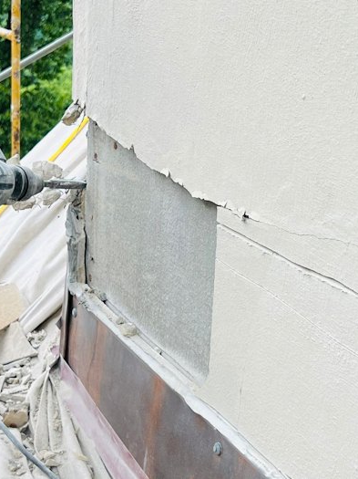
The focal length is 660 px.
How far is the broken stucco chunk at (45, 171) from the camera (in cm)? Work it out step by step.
Edges: (32, 169), (63, 169)
True size ~ 12.3 cm
Size in the image = 63 - 32 = 31 px
Distance = focal length * true size / size in the image = 660 * 12.3 / 31 = 261.9 cm
